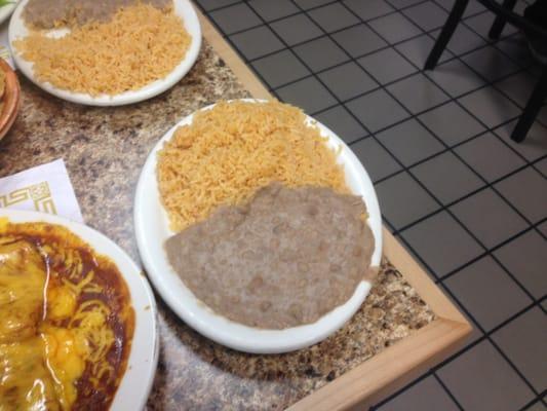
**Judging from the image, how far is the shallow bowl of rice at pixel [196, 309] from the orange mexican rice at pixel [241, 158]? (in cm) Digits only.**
16.0

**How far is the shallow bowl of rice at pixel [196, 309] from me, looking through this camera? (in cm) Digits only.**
58.3

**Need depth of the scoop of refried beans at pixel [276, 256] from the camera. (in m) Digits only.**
0.610

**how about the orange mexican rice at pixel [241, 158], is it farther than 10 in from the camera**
yes

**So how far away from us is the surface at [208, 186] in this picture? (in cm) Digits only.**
65.4

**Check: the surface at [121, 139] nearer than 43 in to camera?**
yes

